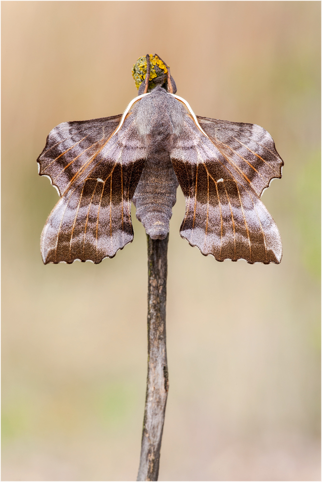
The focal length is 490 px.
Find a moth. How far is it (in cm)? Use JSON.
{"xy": [157, 176], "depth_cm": 13.5}
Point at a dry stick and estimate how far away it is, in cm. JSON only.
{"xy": [156, 359], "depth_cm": 13.8}
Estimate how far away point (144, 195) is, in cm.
13.4
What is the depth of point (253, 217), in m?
0.132
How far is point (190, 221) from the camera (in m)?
0.133
